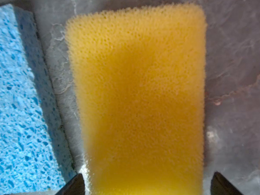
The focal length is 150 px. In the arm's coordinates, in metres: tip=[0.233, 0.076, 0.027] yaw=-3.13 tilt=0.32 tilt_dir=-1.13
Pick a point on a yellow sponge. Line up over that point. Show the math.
Yellow sponge: pixel (138, 99)
Where the gripper would land: (143, 183)
Offset right in the picture ≈ -0.003 m
Offset up in the picture ≈ 0.052 m
Picture right, in the arm's axes = (cos(yaw), sin(yaw)) = (cos(-3.13), sin(-3.13)) = (-1.000, -0.012)
Picture up, in the arm's axes = (-sin(yaw), cos(yaw)) = (0.012, -1.000)
Move = offset right · picture right + offset up · picture up = -0.003 · (-1.000, -0.012) + 0.052 · (0.012, -1.000) = (0.004, -0.052) m
New position = tip + move = (0.233, 0.076) + (0.004, -0.052) = (0.237, 0.024) m
Length of the move = √(0.004² + (-0.052)²) = 0.052 m
Lined up to begin with (within 0.02 m)? 0.052 ≥ 0.02, so no
